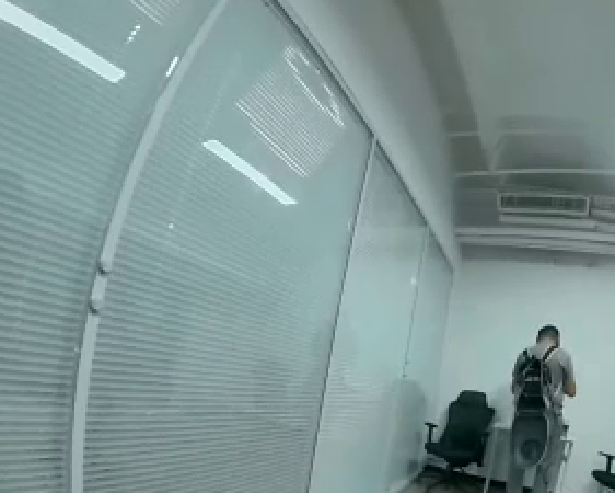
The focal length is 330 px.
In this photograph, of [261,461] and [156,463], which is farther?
[261,461]

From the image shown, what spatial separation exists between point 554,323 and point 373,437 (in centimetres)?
279.6

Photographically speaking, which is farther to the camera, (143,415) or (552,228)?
(552,228)

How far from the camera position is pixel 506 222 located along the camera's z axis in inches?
136.01

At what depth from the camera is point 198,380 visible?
1042 mm

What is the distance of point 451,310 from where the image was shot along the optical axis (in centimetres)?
384.6

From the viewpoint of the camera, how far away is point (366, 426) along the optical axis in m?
1.972

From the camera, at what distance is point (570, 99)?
91.25 inches

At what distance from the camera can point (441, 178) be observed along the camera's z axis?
322.6 cm

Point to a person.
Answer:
(543, 413)

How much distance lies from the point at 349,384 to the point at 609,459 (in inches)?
126.48

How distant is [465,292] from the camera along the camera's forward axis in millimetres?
3867

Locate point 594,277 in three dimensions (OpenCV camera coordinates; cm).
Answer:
(346.1, 12.7, 318.2)

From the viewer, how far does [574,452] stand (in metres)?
2.417

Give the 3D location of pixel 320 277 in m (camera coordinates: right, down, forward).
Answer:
(0.062, 0.146, 1.632)

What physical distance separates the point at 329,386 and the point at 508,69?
2.738 meters

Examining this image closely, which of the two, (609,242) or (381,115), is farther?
(609,242)

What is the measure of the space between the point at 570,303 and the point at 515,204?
1437 mm
